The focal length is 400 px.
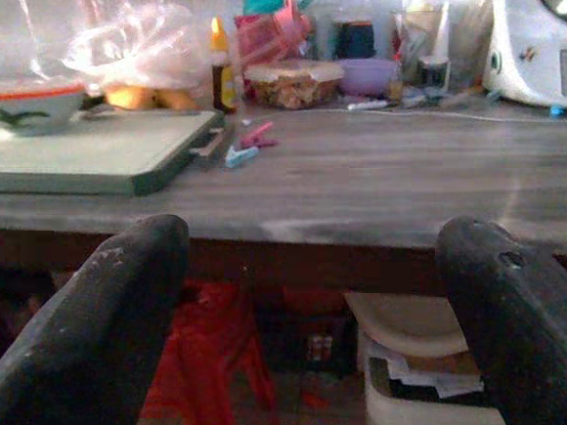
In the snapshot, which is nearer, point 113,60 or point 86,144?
point 86,144

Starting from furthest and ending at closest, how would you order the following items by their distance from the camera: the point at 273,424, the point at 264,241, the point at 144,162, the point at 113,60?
the point at 273,424 → the point at 113,60 → the point at 144,162 → the point at 264,241

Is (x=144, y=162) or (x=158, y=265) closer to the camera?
(x=158, y=265)

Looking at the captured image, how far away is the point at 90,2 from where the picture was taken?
2.913ft

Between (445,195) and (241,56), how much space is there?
48.6 cm

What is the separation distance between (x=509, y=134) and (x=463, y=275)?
578 millimetres

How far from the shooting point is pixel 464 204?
37.3 cm

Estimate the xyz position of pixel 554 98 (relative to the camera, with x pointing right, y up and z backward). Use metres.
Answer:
(0.425, 0.179, -0.612)

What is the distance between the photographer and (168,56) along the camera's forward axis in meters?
0.629

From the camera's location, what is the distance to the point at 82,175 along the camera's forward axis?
41.0cm

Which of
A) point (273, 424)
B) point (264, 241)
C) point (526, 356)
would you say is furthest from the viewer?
point (273, 424)

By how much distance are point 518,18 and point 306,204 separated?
0.548 meters

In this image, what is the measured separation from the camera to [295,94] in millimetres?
693

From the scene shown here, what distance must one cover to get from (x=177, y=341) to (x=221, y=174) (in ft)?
0.942

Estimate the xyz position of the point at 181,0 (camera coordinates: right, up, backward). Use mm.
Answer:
(-179, 373, -699)

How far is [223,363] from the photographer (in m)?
0.629

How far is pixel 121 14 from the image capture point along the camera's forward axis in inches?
24.82

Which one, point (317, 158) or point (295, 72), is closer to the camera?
point (317, 158)

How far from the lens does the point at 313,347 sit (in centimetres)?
98.2

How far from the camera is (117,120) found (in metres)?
0.591

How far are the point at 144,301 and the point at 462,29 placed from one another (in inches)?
35.57

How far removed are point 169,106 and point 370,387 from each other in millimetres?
636

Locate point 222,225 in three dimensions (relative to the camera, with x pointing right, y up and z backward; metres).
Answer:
(-0.054, -0.011, -0.356)
